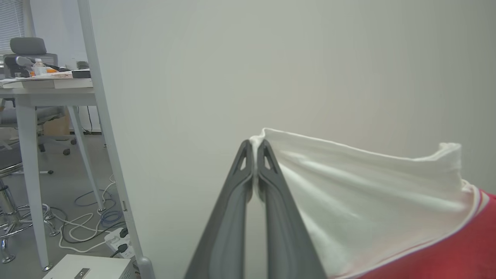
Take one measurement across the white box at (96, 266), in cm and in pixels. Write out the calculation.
Physical size ≈ 26.7 cm
Edges: (54, 266), (132, 266)
Size in pixels = 132 − 54 = 78 px
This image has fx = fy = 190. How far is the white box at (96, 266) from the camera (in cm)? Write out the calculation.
Distance from the camera = focal length × physical size ÷ size in pixels = 190 × 26.7 ÷ 78 = 65.0 cm
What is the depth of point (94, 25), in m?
0.40
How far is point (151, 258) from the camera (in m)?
0.56
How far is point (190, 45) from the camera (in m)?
0.39
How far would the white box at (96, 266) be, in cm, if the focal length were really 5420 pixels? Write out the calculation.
Distance from the camera = focal length × physical size ÷ size in pixels = 5420 × 26.7 ÷ 78 = 1855.3 cm
